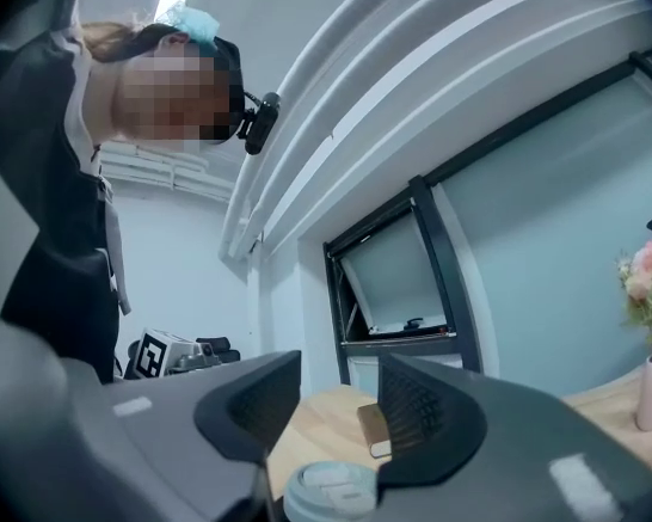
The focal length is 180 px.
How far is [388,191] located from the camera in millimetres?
1045

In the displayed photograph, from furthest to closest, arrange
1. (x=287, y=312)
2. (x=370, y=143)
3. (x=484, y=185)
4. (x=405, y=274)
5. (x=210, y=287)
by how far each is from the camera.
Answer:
(x=210, y=287) > (x=287, y=312) > (x=405, y=274) > (x=370, y=143) > (x=484, y=185)

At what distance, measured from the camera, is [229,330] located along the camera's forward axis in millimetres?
1821

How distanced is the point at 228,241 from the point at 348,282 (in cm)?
126.9

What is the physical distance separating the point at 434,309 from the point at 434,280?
0.197 meters

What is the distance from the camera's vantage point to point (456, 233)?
2.627ft

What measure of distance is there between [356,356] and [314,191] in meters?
1.250

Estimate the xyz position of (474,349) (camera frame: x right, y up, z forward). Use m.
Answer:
(0.629, -0.375, 0.577)

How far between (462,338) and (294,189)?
1.429m

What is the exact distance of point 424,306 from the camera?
1.072 metres

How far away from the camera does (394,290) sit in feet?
4.082

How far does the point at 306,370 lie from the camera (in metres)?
1.138

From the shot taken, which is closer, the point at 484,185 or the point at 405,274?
the point at 484,185

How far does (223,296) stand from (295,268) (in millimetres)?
1115

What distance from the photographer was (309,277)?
4.637ft

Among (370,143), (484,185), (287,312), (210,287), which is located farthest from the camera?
(210,287)

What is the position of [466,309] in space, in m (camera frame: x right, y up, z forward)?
(0.609, -0.211, 0.641)

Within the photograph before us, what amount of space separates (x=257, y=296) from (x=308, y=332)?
0.738 metres

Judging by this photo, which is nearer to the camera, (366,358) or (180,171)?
(366,358)

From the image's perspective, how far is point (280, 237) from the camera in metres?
1.804

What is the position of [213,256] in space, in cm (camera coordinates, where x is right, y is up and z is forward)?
(-137.8, 6.5, 202.5)

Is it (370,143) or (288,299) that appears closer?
(370,143)

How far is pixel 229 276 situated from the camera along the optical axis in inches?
81.21
